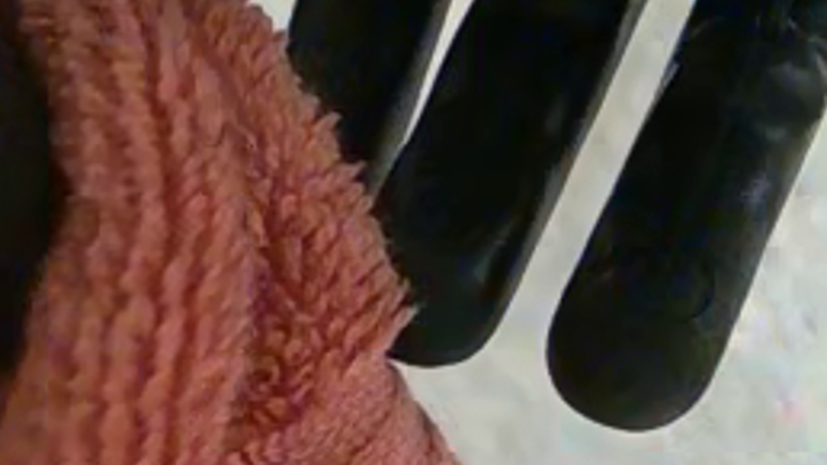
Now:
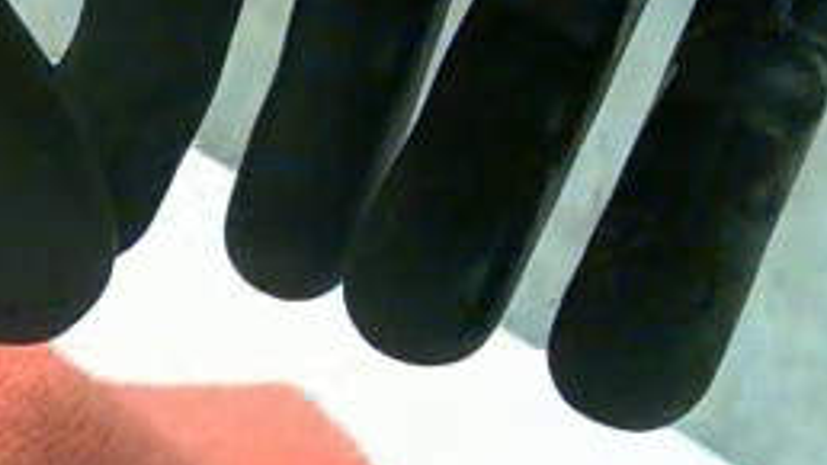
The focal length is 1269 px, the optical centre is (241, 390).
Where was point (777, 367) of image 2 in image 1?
out of view
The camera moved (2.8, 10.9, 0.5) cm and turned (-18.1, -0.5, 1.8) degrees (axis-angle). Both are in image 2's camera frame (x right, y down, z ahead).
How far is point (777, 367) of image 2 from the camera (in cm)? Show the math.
Match in image 1: out of view, so can't triangulate
Depth ~ 59.0 cm
